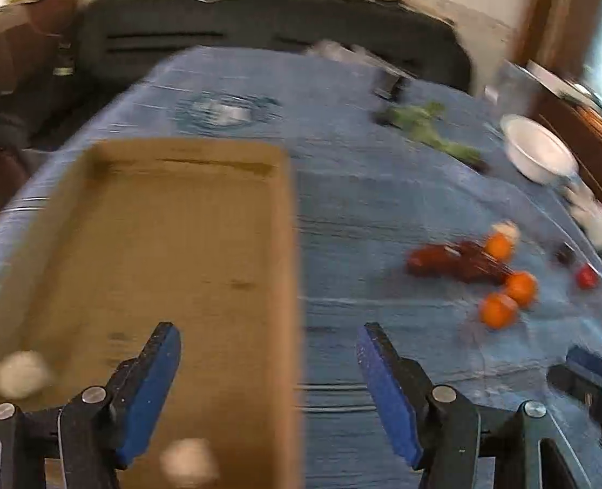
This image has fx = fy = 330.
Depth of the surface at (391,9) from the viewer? 44.0 in
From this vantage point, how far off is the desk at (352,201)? 12.9 in
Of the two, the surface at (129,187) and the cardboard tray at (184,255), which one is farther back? the surface at (129,187)
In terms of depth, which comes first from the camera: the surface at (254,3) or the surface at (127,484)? the surface at (127,484)
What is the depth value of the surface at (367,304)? 9.8 in
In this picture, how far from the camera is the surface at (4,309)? 6.3 in
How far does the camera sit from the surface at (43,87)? 38.1 in
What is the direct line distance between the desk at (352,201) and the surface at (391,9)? 50.5 in
